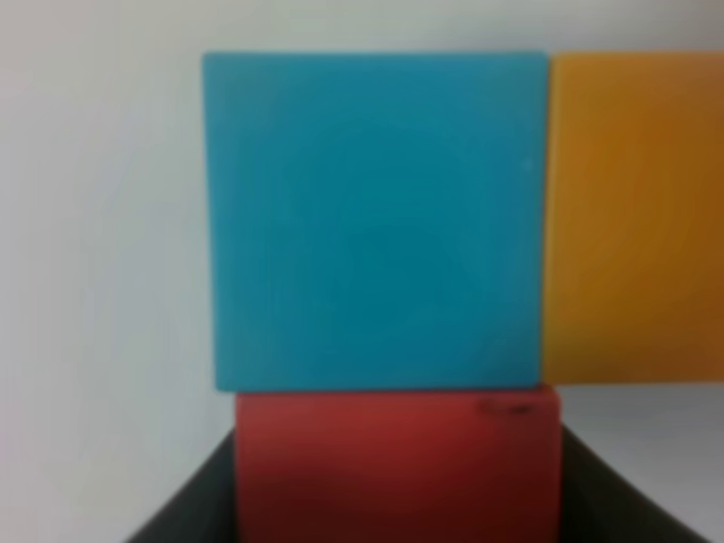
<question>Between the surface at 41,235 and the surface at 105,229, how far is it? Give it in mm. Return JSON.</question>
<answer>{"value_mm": 25}</answer>
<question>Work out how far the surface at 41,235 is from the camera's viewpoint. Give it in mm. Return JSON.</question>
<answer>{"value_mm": 226}</answer>
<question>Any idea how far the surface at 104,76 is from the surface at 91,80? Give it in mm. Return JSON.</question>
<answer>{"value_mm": 5}</answer>
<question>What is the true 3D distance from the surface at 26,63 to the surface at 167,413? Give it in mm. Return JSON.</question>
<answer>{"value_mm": 121}</answer>
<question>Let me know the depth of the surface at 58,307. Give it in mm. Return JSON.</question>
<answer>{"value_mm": 226}</answer>
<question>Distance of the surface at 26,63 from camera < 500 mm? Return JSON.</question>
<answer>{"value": true}</answer>
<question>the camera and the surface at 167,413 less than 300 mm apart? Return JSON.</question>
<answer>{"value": true}</answer>
